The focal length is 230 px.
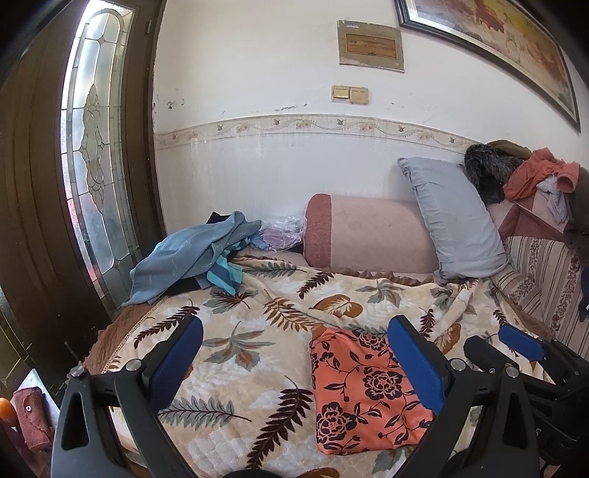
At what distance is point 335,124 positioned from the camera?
918mm

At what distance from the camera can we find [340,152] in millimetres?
975

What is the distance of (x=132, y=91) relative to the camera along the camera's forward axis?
693 mm

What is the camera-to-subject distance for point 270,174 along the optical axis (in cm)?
106.8

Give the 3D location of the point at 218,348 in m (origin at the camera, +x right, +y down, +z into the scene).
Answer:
(-0.176, 0.222, 0.471)

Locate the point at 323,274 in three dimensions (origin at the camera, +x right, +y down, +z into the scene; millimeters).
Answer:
(100, 71, 748)

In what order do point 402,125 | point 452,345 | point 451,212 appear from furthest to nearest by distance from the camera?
point 402,125 > point 451,212 > point 452,345

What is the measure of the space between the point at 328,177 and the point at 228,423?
102.8cm

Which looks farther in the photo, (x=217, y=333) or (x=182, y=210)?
(x=182, y=210)

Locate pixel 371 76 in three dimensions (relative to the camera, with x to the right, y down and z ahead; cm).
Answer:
(37.0, -83.8, 78.2)

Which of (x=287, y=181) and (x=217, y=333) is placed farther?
(x=287, y=181)

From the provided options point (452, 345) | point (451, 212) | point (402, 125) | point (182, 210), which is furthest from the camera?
point (182, 210)

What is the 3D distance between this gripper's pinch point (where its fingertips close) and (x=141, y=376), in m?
0.091

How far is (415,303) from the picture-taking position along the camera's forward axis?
0.616 metres

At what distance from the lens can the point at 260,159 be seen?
1043 mm

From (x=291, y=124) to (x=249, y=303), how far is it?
2.719 ft

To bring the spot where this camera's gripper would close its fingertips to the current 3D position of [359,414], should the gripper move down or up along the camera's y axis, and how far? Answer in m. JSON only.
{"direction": "down", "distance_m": 0.226}

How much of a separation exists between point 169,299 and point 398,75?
1.351 m

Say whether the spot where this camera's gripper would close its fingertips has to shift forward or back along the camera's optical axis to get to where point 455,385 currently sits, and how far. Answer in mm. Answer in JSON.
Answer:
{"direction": "back", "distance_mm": 79}

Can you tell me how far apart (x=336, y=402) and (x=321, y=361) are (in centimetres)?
9.5

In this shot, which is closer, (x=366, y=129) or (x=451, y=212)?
(x=451, y=212)

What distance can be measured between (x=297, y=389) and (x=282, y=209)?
0.901 metres

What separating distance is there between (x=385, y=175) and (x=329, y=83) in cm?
52.5

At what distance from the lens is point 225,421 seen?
305mm

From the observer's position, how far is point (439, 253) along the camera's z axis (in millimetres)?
710

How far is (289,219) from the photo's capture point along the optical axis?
1.011 metres

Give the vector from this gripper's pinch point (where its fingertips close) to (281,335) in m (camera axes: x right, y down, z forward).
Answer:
(-0.029, 0.167, 0.390)
